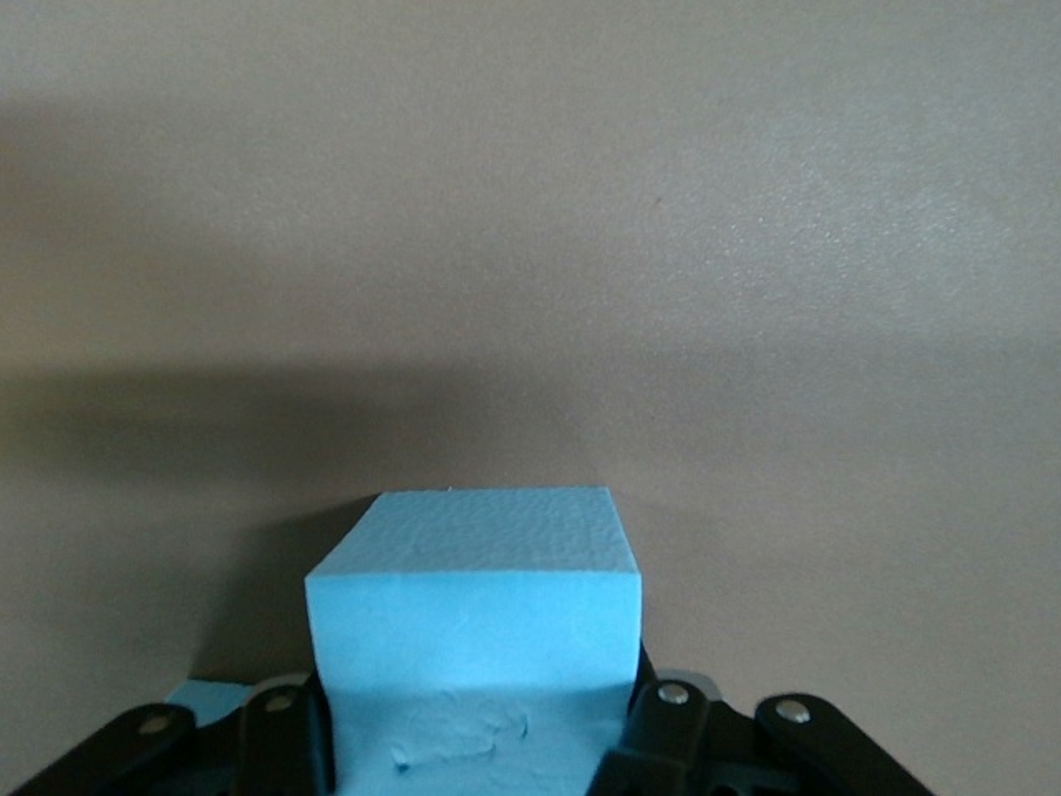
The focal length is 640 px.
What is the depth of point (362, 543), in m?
0.12
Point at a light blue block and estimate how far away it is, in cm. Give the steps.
Location: (476, 612)
Edge pixels: (314, 641), (639, 641)
Apparent size = 639 - 314 = 325 px
Real size: about 5.5 cm
Distance from the camera = focal length * real size / apparent size = 640 * 5.5 / 325 = 10.8 cm
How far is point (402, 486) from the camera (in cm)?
16.7
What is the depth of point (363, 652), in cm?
10.8
